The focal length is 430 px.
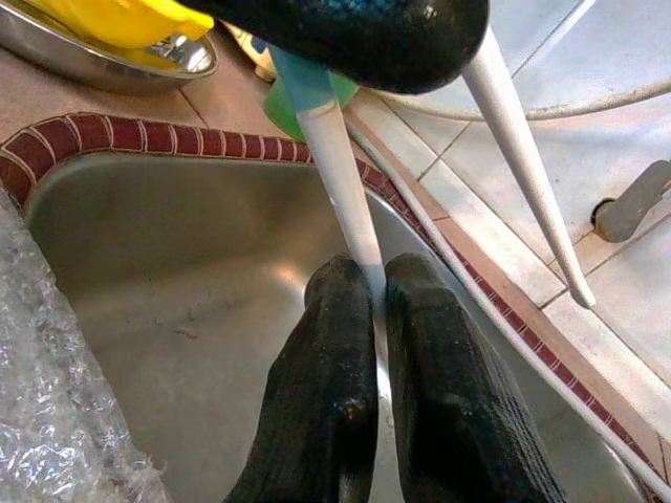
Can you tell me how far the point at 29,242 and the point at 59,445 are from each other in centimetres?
6.6

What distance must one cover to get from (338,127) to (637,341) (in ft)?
1.473

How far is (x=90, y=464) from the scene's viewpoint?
0.312 feet

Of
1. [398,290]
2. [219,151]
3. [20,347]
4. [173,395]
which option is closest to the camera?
[398,290]

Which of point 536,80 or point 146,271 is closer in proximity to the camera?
point 146,271

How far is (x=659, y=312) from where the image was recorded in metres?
0.385

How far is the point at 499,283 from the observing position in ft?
1.388

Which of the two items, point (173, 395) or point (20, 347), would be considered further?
point (173, 395)

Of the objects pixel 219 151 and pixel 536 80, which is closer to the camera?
pixel 219 151

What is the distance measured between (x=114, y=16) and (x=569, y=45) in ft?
1.274

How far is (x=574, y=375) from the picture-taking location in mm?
371

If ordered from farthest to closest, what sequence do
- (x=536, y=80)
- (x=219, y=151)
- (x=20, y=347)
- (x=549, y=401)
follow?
(x=536, y=80), (x=549, y=401), (x=219, y=151), (x=20, y=347)

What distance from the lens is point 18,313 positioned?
0.358ft

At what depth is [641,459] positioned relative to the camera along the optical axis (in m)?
0.322

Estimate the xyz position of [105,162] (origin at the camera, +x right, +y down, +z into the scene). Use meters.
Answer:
(-0.121, -0.043, 0.219)

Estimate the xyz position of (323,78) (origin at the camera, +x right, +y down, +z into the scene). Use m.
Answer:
(-0.002, -0.026, 0.066)

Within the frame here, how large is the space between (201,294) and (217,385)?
0.084 meters

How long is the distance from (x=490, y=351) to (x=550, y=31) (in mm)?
446

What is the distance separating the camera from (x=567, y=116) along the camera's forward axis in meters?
0.375

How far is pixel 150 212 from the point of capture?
0.275 meters

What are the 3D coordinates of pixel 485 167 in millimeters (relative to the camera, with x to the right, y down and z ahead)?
(163, -85, 452)

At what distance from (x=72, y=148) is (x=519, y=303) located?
393 millimetres

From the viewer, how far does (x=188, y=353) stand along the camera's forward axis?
0.350 metres
